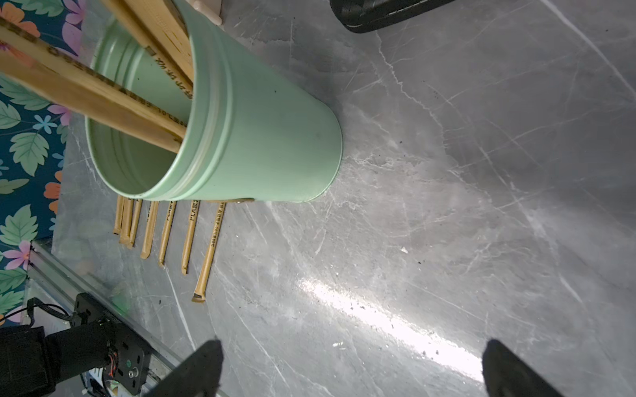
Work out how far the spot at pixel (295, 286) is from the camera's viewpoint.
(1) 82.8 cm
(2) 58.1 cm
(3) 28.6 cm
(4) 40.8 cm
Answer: (3) 28.6 cm
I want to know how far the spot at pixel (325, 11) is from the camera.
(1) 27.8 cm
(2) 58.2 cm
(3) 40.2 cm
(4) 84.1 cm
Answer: (1) 27.8 cm
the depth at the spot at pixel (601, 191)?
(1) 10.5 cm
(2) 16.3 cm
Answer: (2) 16.3 cm
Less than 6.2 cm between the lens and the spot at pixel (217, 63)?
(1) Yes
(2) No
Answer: (2) No
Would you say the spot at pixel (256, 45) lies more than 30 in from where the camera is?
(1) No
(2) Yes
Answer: (1) No
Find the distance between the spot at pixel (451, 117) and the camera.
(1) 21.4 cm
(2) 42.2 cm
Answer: (1) 21.4 cm
